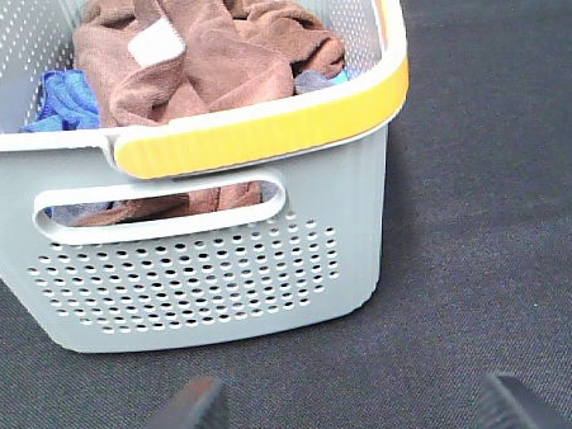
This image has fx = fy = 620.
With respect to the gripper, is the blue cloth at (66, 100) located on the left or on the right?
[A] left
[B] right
A
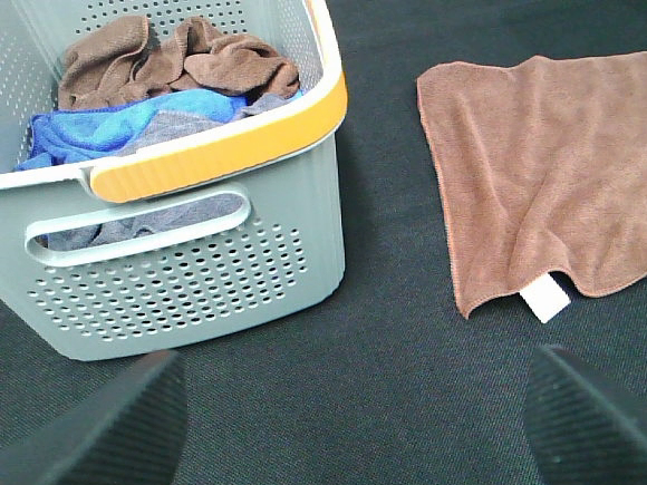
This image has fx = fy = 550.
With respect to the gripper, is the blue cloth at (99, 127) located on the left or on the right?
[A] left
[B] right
A
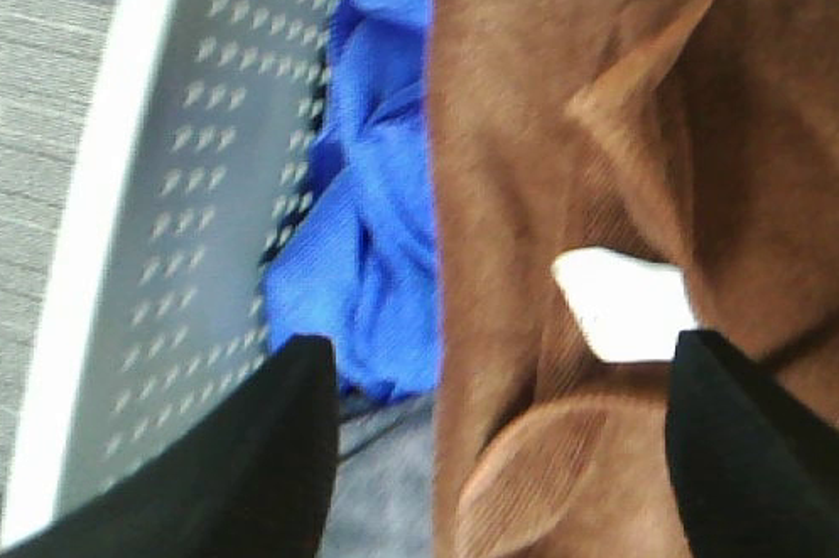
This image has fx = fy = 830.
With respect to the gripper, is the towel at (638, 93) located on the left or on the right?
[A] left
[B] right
B
